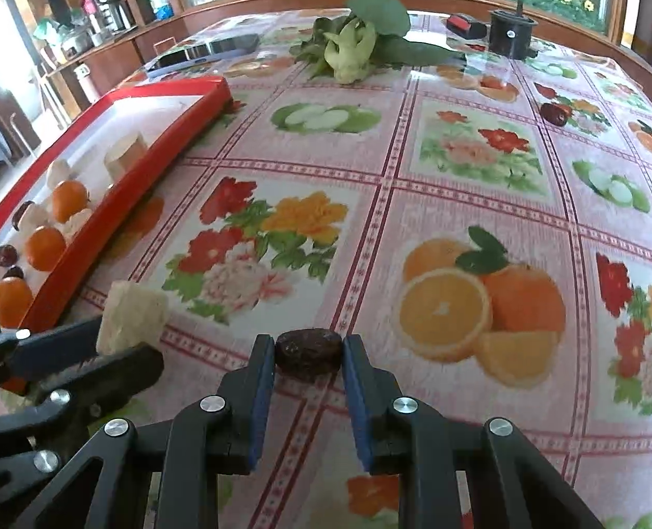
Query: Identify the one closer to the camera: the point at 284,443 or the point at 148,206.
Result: The point at 284,443.
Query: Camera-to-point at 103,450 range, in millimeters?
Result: Approximately 51 millimeters.
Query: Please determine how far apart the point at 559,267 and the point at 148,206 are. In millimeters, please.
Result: Approximately 256 millimeters.
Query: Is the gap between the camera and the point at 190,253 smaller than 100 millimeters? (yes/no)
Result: No.
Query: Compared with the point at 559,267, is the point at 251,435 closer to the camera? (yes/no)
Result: Yes.
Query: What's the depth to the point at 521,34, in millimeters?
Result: Approximately 266 millimeters.
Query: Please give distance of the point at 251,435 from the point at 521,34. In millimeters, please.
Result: Approximately 470 millimeters.
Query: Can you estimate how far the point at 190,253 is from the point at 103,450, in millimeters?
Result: Approximately 126 millimeters.
